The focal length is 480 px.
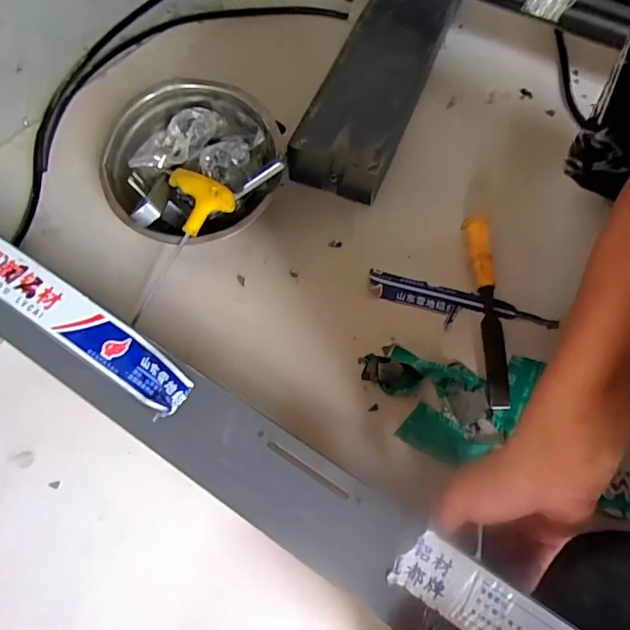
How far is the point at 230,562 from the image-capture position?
396 millimetres

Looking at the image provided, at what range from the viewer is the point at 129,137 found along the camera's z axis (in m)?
0.513

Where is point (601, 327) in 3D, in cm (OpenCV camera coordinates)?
(17.1, 0.7, 28.3)

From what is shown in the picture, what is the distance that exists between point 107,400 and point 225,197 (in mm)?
212

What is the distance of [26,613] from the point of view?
0.375 m

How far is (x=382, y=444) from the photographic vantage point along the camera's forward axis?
42.9 cm

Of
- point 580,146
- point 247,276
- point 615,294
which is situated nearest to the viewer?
point 615,294

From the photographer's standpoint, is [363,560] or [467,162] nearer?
[363,560]

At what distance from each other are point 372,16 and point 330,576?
0.603m

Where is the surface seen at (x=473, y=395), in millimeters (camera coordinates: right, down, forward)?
(150, 77, 450)

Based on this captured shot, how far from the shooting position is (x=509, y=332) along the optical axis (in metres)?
0.476

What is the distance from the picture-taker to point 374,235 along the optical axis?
1.736 ft

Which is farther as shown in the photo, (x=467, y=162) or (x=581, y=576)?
(x=467, y=162)

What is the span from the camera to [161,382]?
35.5 centimetres

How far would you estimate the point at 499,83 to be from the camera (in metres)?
0.624

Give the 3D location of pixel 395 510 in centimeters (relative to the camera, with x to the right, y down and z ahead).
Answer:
(5.5, 13.4, 32.6)

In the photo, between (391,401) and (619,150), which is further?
(391,401)

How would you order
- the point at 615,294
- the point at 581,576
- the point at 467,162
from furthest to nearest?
1. the point at 467,162
2. the point at 581,576
3. the point at 615,294

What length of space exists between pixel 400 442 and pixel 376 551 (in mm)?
126

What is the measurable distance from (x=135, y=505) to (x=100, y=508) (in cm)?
2.9

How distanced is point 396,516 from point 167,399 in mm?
182

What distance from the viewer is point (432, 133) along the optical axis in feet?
1.962

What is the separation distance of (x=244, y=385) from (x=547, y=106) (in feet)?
1.706
